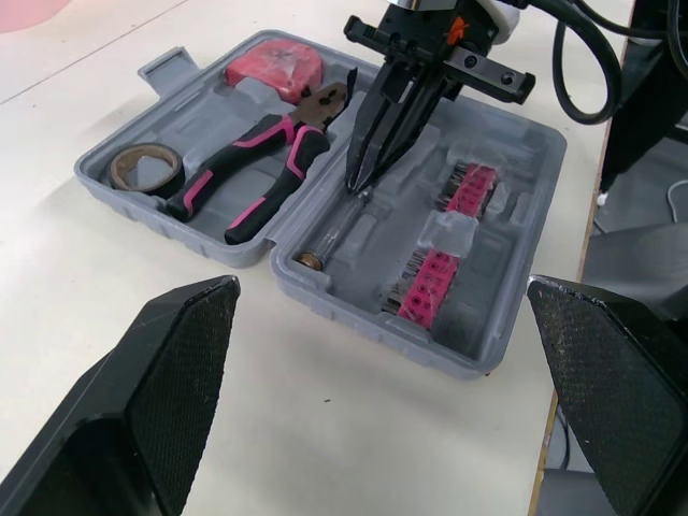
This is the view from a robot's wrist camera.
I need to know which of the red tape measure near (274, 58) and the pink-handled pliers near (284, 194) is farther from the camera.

red tape measure

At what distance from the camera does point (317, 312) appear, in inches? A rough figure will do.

8

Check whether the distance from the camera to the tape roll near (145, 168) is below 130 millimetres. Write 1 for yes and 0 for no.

0

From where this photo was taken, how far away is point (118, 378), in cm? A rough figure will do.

6

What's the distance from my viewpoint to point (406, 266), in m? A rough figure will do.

0.22

